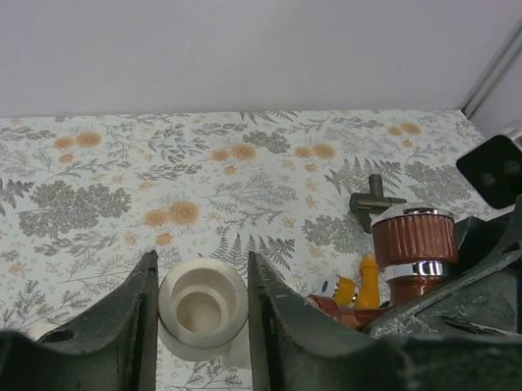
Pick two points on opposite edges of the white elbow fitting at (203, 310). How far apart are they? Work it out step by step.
Real span ~ 3.7 cm
Endpoints: (201, 258), (205, 359)
Span in pixels = sqrt((205 - 201)**2 + (359 - 258)**2) = 101 px
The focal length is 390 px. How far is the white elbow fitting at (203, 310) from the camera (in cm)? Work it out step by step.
Depth = focal length * real span / span in pixels = 390 * 3.7 / 101 = 14.3 cm
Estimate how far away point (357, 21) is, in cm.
64.3
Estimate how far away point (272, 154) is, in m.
0.662
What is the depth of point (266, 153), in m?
0.663
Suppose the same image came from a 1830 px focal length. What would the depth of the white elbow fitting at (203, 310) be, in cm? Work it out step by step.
Depth = focal length * real span / span in pixels = 1830 * 3.7 / 101 = 67.0 cm
